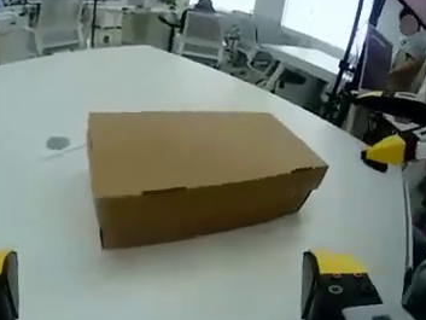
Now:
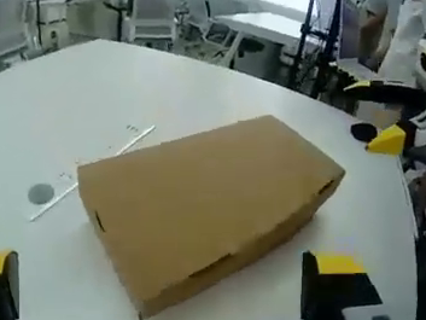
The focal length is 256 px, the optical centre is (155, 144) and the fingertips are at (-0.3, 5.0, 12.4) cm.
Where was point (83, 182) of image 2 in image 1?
[91, 124]
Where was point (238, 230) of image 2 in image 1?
[203, 175]
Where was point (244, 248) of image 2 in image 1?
[202, 188]
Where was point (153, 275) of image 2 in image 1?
[118, 186]
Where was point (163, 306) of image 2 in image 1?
[135, 241]
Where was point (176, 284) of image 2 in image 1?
[132, 197]
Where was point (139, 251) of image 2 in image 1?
[114, 169]
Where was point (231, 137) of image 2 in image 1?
[224, 119]
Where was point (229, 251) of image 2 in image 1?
[186, 186]
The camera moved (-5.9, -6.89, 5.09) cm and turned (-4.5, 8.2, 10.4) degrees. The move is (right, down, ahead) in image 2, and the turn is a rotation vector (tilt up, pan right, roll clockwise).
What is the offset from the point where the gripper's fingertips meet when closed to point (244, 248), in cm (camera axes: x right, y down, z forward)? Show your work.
Same point in image 1: (202, 188)
Lens distortion: too large to triangulate
Depth by eye ≈ 19.4 cm
Right of the camera ≈ 7.5 cm
Down from the camera ≈ 8.7 cm
From the fingertips = (right, down, depth) - fingertips = (7.5, 8.7, 19.4) - (-0.3, 5.0, 12.4) = (7.8, 3.7, 7.0) cm
Would the fingertips close on that exact spot? no
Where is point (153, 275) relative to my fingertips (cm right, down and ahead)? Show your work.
Same point in image 1: (118, 186)
Lens distortion: too large to triangulate
Depth by eye ≈ 17.1 cm
Right of the camera ≈ -0.1 cm
Down from the camera ≈ 9.7 cm
From the fingertips = (right, down, depth) - fingertips = (-0.1, 9.7, 17.1) - (-0.3, 5.0, 12.4) = (0.2, 4.7, 4.7) cm
Would the fingertips close on that exact spot? no
